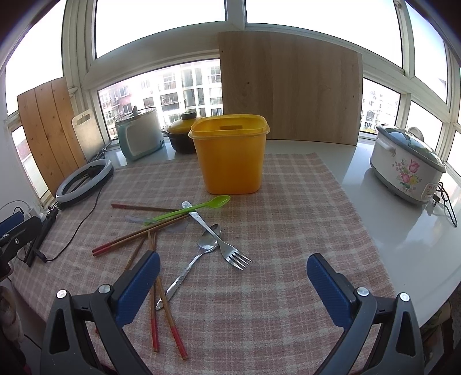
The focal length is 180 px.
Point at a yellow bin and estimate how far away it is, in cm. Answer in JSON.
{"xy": [229, 143], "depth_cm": 28.4}
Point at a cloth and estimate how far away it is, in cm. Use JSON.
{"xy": [260, 319], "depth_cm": 18.3}
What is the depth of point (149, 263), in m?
0.090
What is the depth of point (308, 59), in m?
0.421
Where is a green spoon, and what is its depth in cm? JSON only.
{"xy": [219, 201], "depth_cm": 32.1}
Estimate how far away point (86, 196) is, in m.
0.389
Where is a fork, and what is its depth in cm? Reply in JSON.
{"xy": [231, 254], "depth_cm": 26.0}
